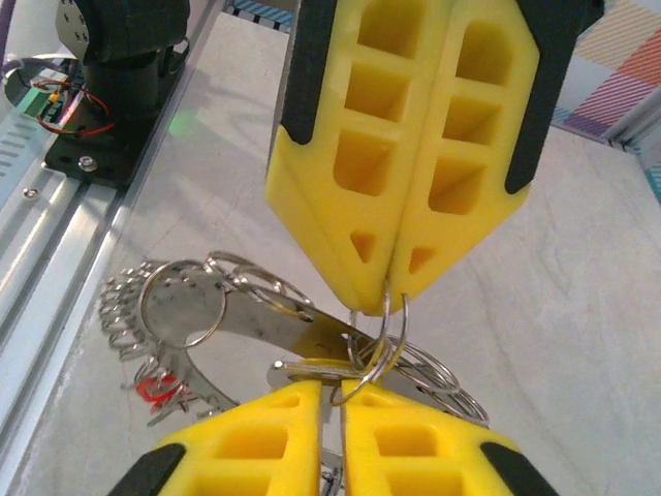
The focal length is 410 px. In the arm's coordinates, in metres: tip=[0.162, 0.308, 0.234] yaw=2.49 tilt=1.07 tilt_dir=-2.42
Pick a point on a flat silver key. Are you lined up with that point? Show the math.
Flat silver key: pixel (305, 368)
Spot straight below the gripper: (218, 474)
Error right in the picture ~ -0.005 m (as if seen from straight overhead; perspective puts the point's pixel right of the landing spot)
Error up in the picture ~ 0.010 m
Picture right, in the arm's axes = (cos(yaw), sin(yaw)) = (cos(2.49), sin(2.49)) = (-0.795, 0.606)
Picture up, in the arm's axes = (-sin(yaw), cos(yaw)) = (-0.606, -0.795)
Move = error right * picture right + error up * picture up = -0.005 * (-0.795, 0.606) + 0.010 * (-0.606, -0.795) = (-0.002, -0.011) m
Target = tip + move = (0.162, 0.308) + (-0.002, -0.011) = (0.160, 0.297) m
Length of the move = sqrt((-0.002)**2 + (-0.011)**2) = 0.011 m
Lined up (within 0.02 m)? 0.011 < 0.02, so yes
